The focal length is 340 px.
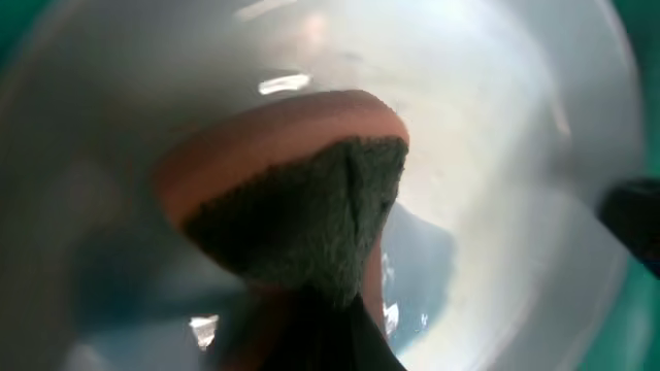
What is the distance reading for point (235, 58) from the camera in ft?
0.260

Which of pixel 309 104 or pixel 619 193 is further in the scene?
pixel 619 193

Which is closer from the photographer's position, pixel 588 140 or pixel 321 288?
pixel 321 288

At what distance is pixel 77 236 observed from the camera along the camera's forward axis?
0.258 feet

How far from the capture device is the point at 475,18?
0.096 m

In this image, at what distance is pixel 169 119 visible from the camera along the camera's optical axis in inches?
3.12

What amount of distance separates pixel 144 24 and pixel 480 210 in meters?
0.109

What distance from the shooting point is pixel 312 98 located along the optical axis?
86 millimetres

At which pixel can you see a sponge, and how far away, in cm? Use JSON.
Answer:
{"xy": [299, 196], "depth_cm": 8.7}

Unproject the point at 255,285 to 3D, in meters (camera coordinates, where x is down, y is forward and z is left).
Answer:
(0.027, 0.092, 0.021)

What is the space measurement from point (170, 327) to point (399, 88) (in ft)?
0.295

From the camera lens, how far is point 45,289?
7.8 centimetres

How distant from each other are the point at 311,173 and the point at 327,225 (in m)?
0.014

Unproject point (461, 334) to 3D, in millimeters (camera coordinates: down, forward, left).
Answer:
(58, 130, -51)

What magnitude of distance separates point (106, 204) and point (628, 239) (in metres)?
0.155

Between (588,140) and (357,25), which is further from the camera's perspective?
(588,140)

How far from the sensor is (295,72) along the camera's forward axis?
0.084m

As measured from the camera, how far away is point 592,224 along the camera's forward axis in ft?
0.447
